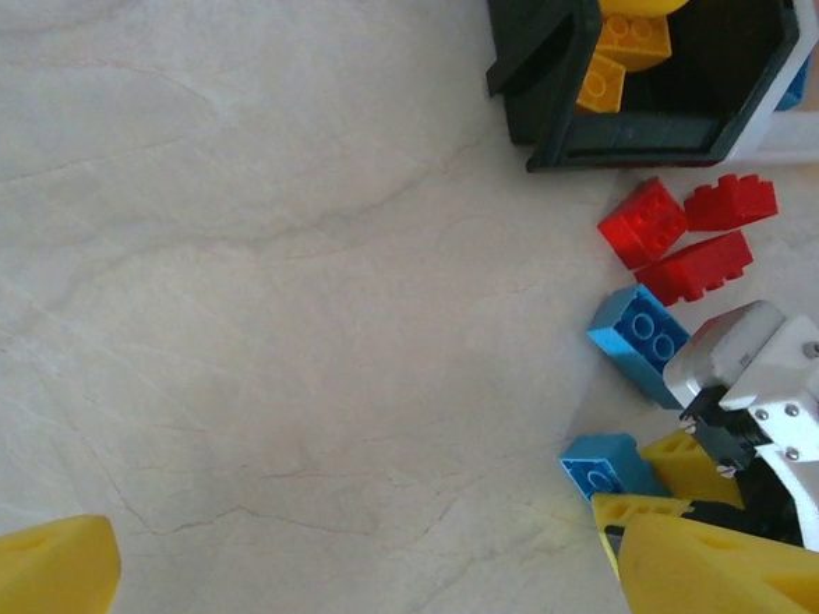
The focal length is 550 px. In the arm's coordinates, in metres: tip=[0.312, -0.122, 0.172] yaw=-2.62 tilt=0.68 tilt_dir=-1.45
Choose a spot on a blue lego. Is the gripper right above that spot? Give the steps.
Blue lego: pixel (638, 334)
Going straight down, the gripper lands at: (259, 474)
Gap right in the picture ≈ 0.183 m
Gap up in the picture ≈ 0.064 m
Picture right, in the arm's axes = (cos(yaw), sin(yaw)) = (cos(-2.62), sin(-2.62)) = (-0.867, -0.498)
Picture up, in the arm's axes = (-sin(yaw), cos(yaw)) = (0.498, -0.867)
Move = gap right × picture right + gap up × picture up = 0.183 × (-0.867, -0.498) + 0.064 × (0.498, -0.867) = (-0.127, -0.147) m
Goal = tip + move = (0.312, -0.122) + (-0.127, -0.147) = (0.185, -0.269) m
Length of the move = √((-0.127)² + (-0.147)²) = 0.194 m
Lined up (within 0.02 m)? 0.194 ≥ 0.02, so no
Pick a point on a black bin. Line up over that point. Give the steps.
Black bin: pixel (687, 108)
Going straight down, the gripper lands at: (259, 474)
Gap right in the picture ≈ 0.224 m
Gap up in the picture ≈ 0.191 m
Picture right, in the arm's axes = (cos(yaw), sin(yaw)) = (cos(-2.62), sin(-2.62)) = (-0.867, -0.498)
Picture up, in the arm's axes = (-sin(yaw), cos(yaw)) = (0.498, -0.867)
Move = gap right × picture right + gap up × picture up = 0.224 × (-0.867, -0.498) + 0.191 × (0.498, -0.867) = (-0.099, -0.277) m
Goal = tip + move = (0.312, -0.122) + (-0.099, -0.277) = (0.213, -0.399) m
Length of the move = √((-0.099)² + (-0.277)²) = 0.294 m
Lined up before moving (within 0.02 m)? 0.294 ≥ 0.02, so no
